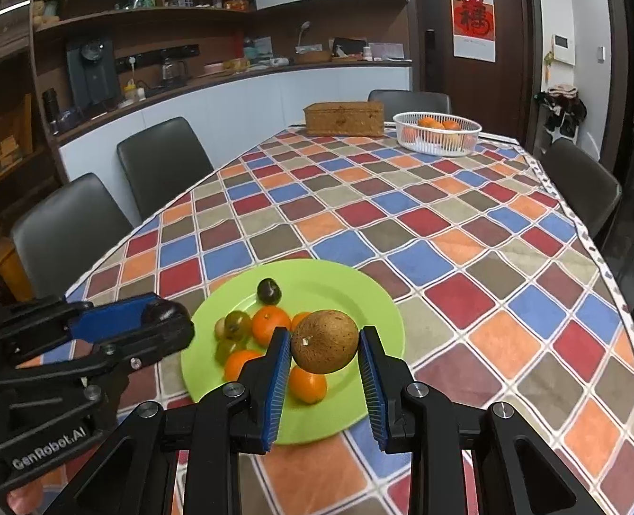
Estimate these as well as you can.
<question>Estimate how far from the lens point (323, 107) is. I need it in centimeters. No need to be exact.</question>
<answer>Maybe 85 centimeters.</answer>
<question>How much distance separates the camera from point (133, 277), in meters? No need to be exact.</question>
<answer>Estimated at 0.40 meters.</answer>
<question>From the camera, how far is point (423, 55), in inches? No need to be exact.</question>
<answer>65 inches from the camera.</answer>
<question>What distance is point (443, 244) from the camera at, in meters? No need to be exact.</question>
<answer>Roughly 0.38 meters from the viewpoint.</answer>
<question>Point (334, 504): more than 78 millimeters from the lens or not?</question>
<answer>Yes.</answer>
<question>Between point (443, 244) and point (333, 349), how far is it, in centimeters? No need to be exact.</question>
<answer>The distance is about 33 centimeters.</answer>
